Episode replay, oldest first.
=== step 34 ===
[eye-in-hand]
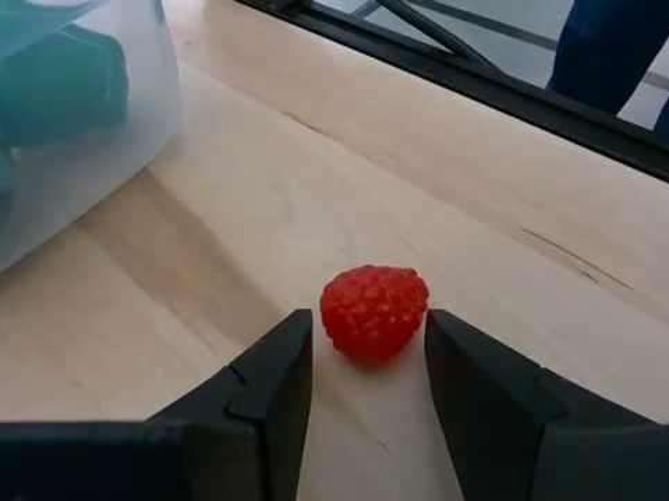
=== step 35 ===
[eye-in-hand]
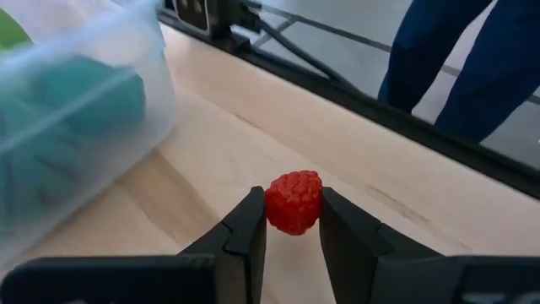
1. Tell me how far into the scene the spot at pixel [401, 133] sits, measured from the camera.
173 millimeters from the camera.
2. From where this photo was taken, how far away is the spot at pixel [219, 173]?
It's about 160 millimeters away.
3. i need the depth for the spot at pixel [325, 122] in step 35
Roughly 182 millimeters from the viewpoint.
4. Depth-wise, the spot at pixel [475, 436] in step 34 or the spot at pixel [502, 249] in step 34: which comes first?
The spot at pixel [475, 436] in step 34 is in front.
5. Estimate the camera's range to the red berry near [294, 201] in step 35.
Its depth is about 97 millimeters.
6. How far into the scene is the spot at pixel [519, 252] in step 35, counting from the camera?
It's 127 millimeters away.
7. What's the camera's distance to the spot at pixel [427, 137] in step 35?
Around 170 millimeters.
